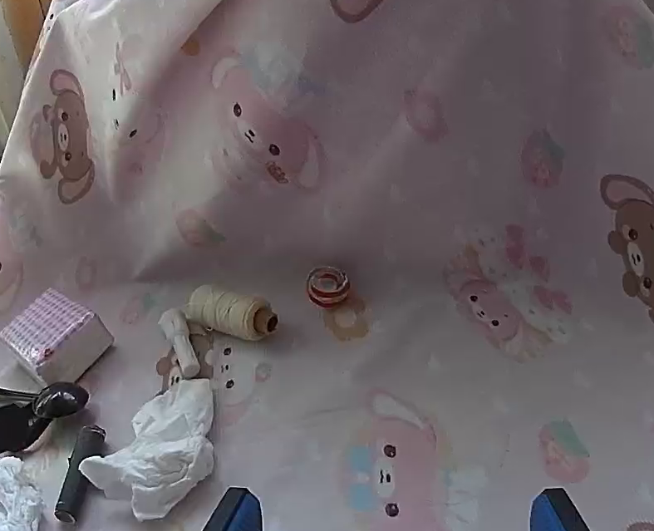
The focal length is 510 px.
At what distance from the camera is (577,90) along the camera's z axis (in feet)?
0.72

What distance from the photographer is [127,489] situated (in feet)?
0.65

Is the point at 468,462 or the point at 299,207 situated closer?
the point at 468,462

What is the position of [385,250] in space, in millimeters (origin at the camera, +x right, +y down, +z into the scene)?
(32, -9, 284)

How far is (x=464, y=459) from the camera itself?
193 millimetres

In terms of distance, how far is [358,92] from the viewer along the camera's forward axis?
0.774ft

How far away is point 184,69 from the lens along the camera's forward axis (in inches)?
10.50

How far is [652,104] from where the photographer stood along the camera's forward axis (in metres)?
0.21

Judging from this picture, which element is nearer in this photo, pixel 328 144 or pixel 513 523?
pixel 513 523

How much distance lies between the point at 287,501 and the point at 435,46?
8.19 inches

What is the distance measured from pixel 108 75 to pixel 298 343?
20.3 centimetres

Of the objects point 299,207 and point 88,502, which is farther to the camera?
point 299,207

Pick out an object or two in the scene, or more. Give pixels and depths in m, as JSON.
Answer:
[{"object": "pink sheet", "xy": [479, 154], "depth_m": 0.240}]

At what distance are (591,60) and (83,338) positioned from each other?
311 mm

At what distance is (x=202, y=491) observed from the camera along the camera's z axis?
8.01 inches

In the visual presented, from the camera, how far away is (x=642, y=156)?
0.23 meters

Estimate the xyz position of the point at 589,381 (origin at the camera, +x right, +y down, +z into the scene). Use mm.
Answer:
(123, 52, 212)

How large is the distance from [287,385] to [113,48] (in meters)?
0.22
